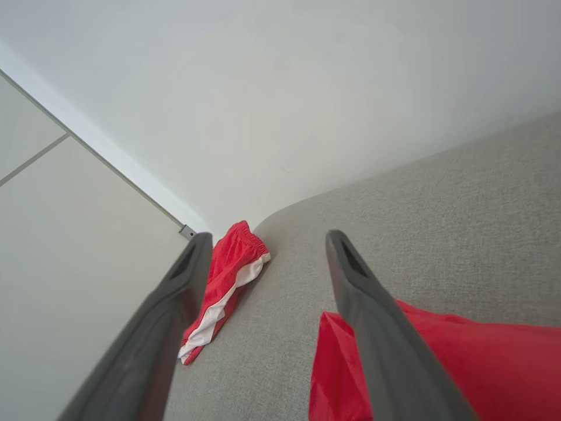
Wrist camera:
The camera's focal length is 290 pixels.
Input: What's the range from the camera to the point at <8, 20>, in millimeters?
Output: 776mm
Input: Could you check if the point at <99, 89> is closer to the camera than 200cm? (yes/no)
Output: Yes
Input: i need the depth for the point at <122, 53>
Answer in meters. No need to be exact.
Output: 0.68m
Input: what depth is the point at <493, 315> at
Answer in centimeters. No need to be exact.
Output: 18cm
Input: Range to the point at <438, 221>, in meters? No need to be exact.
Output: 0.27m
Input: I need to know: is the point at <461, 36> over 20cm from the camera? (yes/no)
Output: Yes
